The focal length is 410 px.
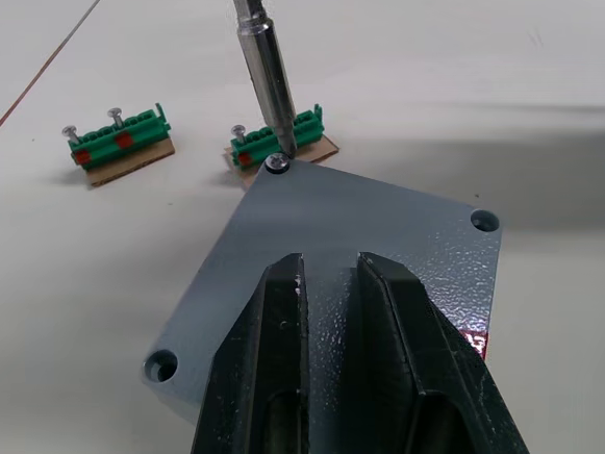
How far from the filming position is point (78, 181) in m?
0.205

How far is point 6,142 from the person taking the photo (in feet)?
0.738

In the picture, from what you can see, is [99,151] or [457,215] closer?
[457,215]

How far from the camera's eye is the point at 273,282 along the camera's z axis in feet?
0.269

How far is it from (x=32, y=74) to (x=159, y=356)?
0.262 metres

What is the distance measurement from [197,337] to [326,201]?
0.051 m

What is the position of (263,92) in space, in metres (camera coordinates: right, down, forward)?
(-0.011, -0.039, 0.119)

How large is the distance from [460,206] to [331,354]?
0.191 feet

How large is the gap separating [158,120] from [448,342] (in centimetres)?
18.4

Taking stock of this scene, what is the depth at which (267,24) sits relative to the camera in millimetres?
99

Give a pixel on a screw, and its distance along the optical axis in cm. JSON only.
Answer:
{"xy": [278, 165], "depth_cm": 12.3}

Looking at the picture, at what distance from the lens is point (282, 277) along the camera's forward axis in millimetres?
84

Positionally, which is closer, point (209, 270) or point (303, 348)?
point (303, 348)

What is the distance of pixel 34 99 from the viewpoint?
24.9 centimetres

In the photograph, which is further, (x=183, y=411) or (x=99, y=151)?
(x=99, y=151)

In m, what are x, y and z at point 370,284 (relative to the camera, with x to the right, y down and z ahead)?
(0.015, 0.013, 0.090)

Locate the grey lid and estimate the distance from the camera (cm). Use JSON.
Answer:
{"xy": [375, 244], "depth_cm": 10.9}

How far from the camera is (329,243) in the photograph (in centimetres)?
10.9

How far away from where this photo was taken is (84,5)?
0.327 m
